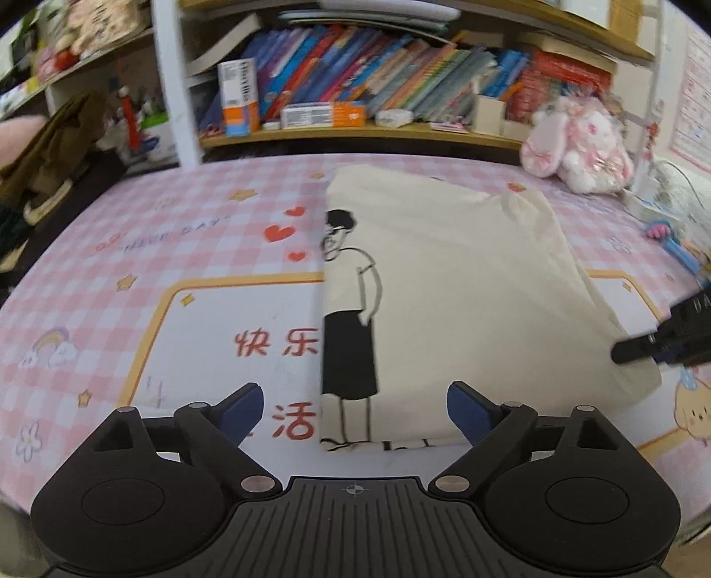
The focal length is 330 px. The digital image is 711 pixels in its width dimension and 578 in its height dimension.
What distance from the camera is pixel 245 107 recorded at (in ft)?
1.587

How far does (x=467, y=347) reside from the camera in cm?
23.3

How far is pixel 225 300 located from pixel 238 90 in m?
0.417

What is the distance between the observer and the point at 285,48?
0.466m

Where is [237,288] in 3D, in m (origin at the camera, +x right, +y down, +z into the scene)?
(-0.106, -0.016, 0.286)

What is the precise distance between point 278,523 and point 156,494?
2.6cm

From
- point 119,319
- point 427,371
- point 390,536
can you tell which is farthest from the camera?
point 119,319

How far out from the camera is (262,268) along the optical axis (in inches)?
12.01

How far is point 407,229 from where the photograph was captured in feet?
1.029

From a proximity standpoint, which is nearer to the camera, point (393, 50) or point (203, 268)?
point (203, 268)

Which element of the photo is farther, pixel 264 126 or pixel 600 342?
pixel 264 126

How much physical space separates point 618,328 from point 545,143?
37.0 centimetres

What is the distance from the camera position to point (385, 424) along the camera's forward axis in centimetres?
19.0

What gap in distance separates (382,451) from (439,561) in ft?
0.499

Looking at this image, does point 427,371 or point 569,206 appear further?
point 569,206

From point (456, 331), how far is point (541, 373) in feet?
0.244

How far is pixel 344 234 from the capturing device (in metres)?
0.304

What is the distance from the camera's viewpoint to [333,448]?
0.184 metres

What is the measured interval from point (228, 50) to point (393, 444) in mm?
641

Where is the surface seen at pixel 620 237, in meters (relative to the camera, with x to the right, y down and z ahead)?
(0.390, -0.102, 0.368)

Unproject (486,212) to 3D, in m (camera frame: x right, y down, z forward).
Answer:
(0.148, -0.106, 0.345)

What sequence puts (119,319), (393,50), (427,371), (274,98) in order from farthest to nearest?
(274,98), (393,50), (119,319), (427,371)

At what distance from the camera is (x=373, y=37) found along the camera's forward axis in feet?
1.481
